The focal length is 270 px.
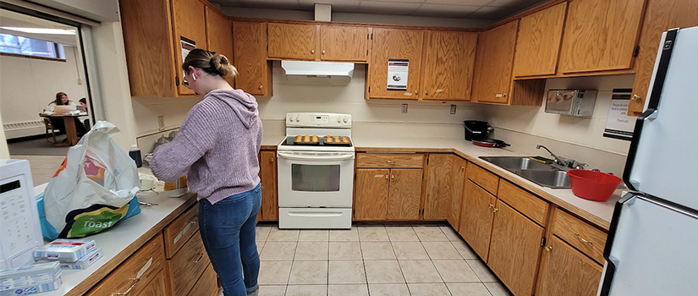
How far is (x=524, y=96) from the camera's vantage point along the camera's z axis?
2447 millimetres

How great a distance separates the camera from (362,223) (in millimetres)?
2986

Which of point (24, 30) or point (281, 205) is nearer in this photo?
point (24, 30)

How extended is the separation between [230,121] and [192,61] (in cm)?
37

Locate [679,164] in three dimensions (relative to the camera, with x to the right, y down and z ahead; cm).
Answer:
(99, 5, 82)

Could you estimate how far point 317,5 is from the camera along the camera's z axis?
2760 millimetres

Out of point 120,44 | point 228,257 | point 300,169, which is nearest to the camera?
point 228,257

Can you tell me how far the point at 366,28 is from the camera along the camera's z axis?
9.05 ft

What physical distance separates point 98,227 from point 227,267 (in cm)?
56

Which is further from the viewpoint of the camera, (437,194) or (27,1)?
(437,194)

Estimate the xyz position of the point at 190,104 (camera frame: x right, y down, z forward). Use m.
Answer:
(-1.52, -0.42, 2.63)

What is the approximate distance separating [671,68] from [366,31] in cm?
227

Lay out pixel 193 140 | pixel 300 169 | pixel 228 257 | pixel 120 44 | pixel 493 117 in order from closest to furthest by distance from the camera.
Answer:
1. pixel 193 140
2. pixel 228 257
3. pixel 120 44
4. pixel 300 169
5. pixel 493 117

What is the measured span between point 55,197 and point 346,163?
197 centimetres

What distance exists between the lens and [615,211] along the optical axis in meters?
1.00

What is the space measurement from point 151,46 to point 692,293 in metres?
2.59

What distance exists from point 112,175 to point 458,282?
7.35ft

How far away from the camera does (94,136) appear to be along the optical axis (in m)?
1.03

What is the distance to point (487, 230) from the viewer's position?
2.19 meters

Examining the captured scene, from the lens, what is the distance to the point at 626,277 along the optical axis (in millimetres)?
973

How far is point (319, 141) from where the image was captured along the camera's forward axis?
2.79 m

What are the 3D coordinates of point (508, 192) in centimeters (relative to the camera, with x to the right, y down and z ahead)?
(112, 31, 192)

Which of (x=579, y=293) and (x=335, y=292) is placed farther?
(x=335, y=292)
